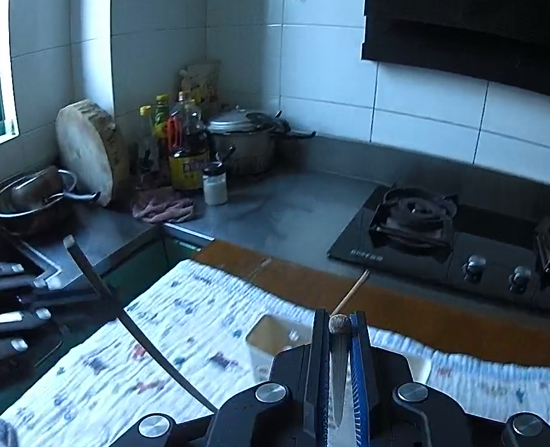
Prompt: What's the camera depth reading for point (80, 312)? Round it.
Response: Roughly 18 cm

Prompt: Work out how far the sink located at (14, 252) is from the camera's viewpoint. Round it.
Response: Roughly 81 cm

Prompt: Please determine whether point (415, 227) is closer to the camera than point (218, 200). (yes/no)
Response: Yes

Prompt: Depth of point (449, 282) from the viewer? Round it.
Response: Roughly 70 cm

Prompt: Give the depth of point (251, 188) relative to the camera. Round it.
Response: Roughly 110 cm

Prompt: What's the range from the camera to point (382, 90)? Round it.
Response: Roughly 103 cm

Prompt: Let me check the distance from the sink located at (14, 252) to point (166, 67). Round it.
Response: Roughly 74 cm

